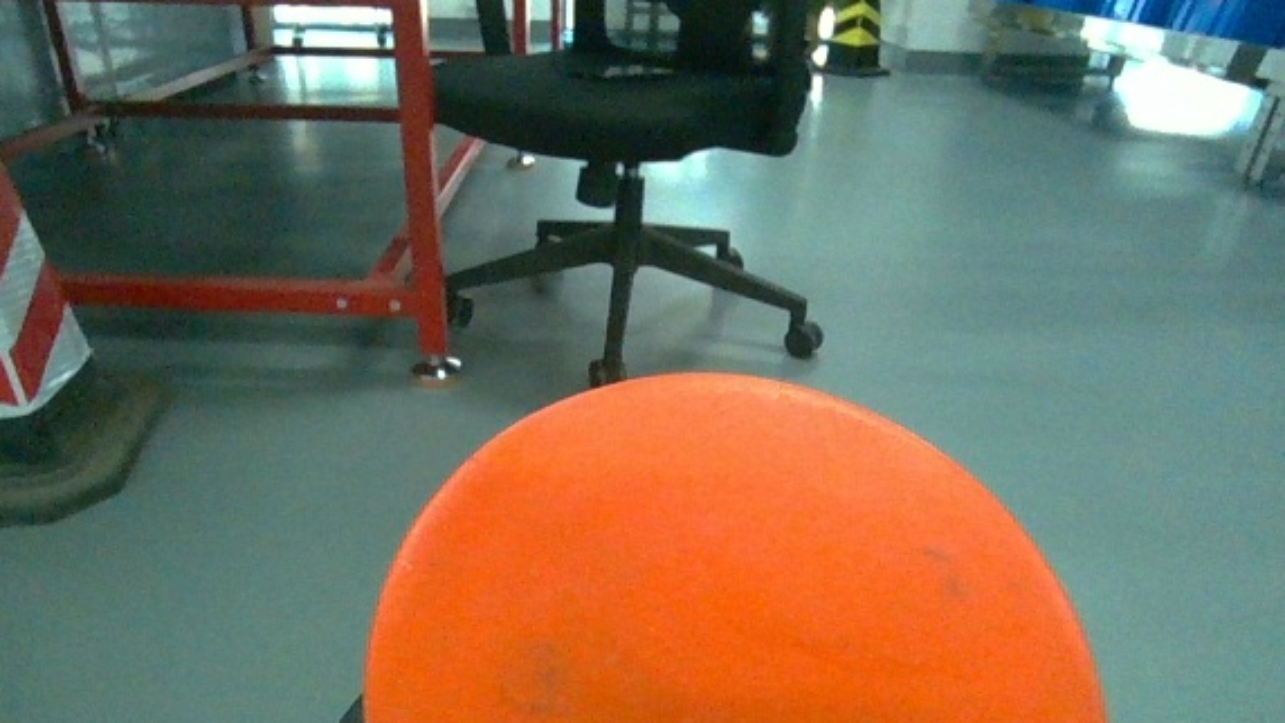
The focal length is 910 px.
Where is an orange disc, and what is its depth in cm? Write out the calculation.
Location: (740, 681)
Opposite edges: (367, 672), (1095, 672)
Apparent span = 1095 - 367 = 728 px
Physical span: about 5.1 cm
Distance = focal length * physical span / apparent span = 910 * 5.1 / 728 = 6.4 cm
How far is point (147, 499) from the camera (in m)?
1.139
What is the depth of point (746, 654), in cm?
6.2
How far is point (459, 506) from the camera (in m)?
0.065
